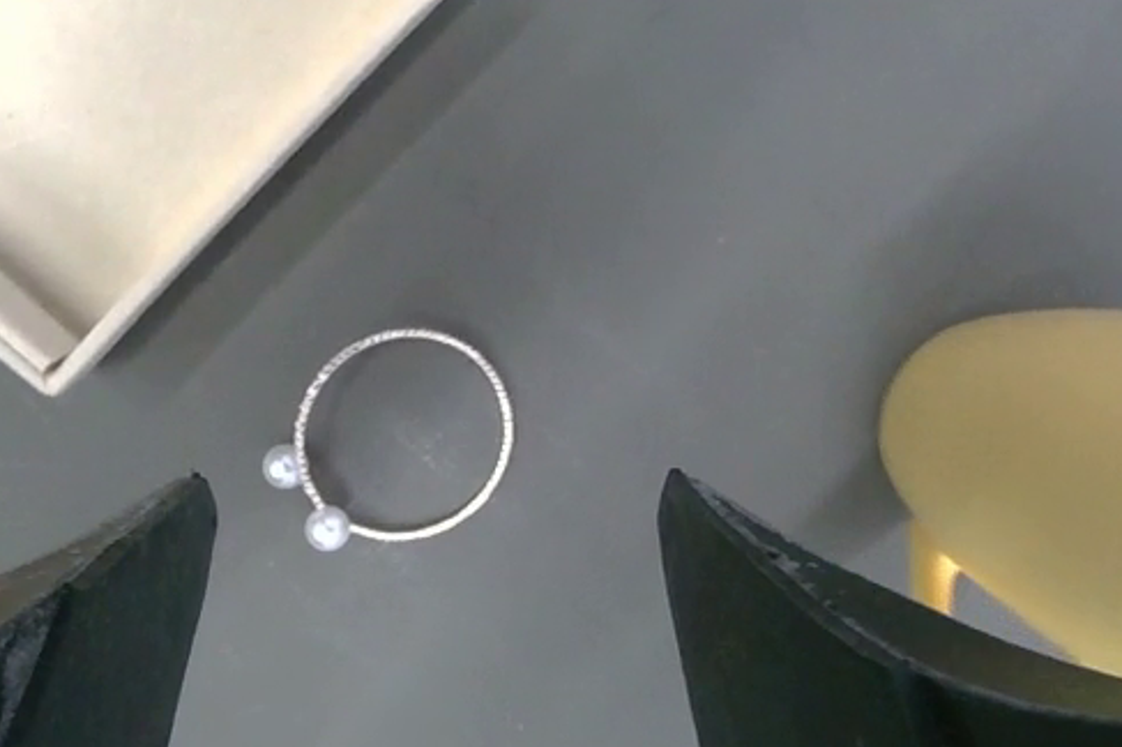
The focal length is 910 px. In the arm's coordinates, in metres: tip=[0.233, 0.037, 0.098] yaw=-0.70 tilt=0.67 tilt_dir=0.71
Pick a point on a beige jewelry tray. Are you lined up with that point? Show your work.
Beige jewelry tray: pixel (132, 8)
Spot straight below the gripper: (394, 384)
Offset right in the picture ≈ -0.060 m
Offset up in the picture ≈ 0.090 m
Picture right, in the arm's axes = (cos(yaw), sin(yaw)) = (cos(-0.70), sin(-0.70)) = (0.765, -0.644)
Picture up, in the arm's axes = (-sin(yaw), cos(yaw)) = (0.644, 0.765)
Move = offset right × picture right + offset up × picture up = -0.060 × (0.765, -0.644) + 0.090 × (0.644, 0.765) = (0.012, 0.107) m
Target = tip + move = (0.233, 0.037) + (0.012, 0.107) = (0.245, 0.144) m
Distance to move = √(0.012² + 0.107²) = 0.108 m
Lined up (within 0.02 m)? 0.108 ≥ 0.02, so no
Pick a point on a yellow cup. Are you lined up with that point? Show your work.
Yellow cup: pixel (1035, 429)
Spot straight below the gripper: (394, 384)
Offset right in the picture ≈ 0.133 m
Offset up in the picture ≈ 0.002 m
Picture right, in the arm's axes = (cos(yaw), sin(yaw)) = (cos(-0.70), sin(-0.70)) = (0.765, -0.644)
Picture up, in the arm's axes = (-sin(yaw), cos(yaw)) = (0.644, 0.765)
Move = offset right × picture right + offset up × picture up = 0.133 × (0.765, -0.644) + 0.002 × (0.644, 0.765) = (0.103, -0.084) m
Target = tip + move = (0.233, 0.037) + (0.103, -0.084) = (0.336, -0.047) m
Distance to move = √(0.103² + (-0.084)²) = 0.133 m
Lined up (within 0.02 m)? 0.133 ≥ 0.02, so no
